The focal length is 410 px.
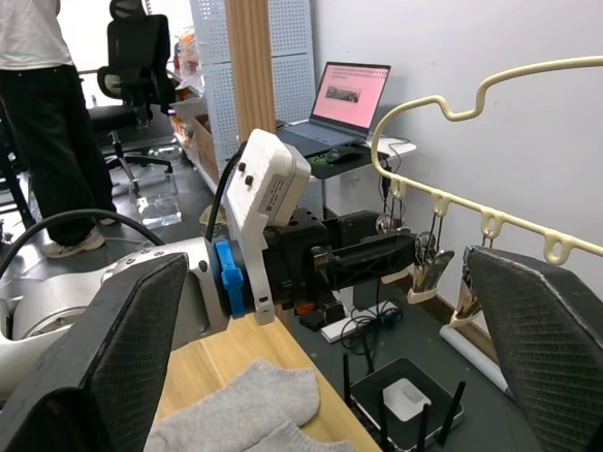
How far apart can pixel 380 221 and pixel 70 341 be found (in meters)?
0.235

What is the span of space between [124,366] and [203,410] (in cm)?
38.4

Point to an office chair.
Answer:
(139, 57)

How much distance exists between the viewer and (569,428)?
7.0 cm

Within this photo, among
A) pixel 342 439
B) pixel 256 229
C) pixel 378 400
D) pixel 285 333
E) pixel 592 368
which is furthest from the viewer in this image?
pixel 378 400

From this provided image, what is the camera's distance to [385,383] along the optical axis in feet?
3.720

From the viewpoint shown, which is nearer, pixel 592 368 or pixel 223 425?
pixel 592 368

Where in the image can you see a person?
(20,76)

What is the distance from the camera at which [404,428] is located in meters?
1.013

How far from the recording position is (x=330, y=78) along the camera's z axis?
1525 mm

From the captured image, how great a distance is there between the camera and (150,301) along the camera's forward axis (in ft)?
0.264

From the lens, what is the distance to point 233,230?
24.3cm

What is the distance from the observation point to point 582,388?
0.067m

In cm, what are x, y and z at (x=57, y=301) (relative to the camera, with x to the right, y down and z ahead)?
(-13.2, 4.1, 21.4)

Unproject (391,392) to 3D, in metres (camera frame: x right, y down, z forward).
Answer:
(0.245, 0.453, 1.102)

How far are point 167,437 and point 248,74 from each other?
0.394 meters

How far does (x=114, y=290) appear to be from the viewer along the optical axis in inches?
3.04

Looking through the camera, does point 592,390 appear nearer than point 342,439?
Yes
